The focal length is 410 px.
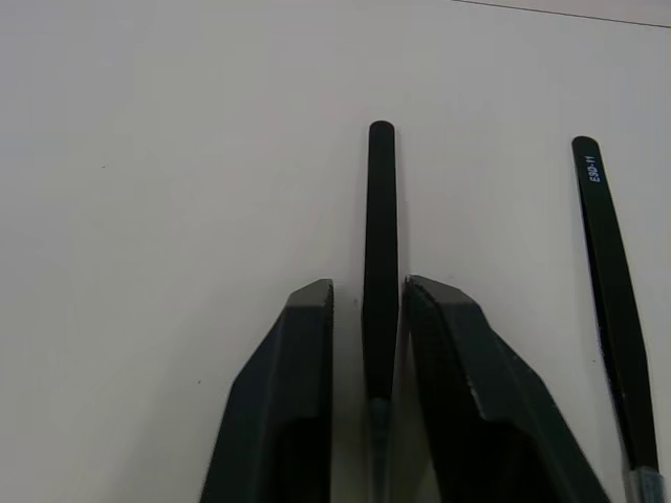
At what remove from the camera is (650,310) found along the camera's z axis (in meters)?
0.100

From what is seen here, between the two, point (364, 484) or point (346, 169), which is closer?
point (364, 484)

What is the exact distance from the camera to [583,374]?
92 millimetres

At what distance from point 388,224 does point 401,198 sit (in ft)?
0.038

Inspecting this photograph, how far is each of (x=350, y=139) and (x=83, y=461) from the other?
0.111 m

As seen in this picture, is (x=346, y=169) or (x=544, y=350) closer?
(x=544, y=350)

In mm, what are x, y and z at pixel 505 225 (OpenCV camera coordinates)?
(48, -7, 116)

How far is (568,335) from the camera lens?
0.319 feet

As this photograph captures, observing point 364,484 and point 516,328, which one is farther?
point 516,328

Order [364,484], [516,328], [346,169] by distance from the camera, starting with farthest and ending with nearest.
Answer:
[346,169] > [516,328] > [364,484]

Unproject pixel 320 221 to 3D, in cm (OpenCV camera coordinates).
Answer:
(-0.4, -0.8, 11.7)

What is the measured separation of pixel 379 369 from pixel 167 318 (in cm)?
5.2

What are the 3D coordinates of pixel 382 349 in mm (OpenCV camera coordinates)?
(11, 22, 92)

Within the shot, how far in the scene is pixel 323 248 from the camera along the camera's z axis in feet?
0.365

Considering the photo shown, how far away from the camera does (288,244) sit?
11.2cm

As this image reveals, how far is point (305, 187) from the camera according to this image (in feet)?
0.410

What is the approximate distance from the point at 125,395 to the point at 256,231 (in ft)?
0.168

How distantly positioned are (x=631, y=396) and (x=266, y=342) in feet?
0.259

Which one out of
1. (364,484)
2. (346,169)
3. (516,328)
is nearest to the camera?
(364,484)

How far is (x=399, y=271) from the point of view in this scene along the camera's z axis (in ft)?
0.349

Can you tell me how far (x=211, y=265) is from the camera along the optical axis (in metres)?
0.109

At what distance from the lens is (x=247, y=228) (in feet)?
0.380

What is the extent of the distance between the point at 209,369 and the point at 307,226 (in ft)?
0.150
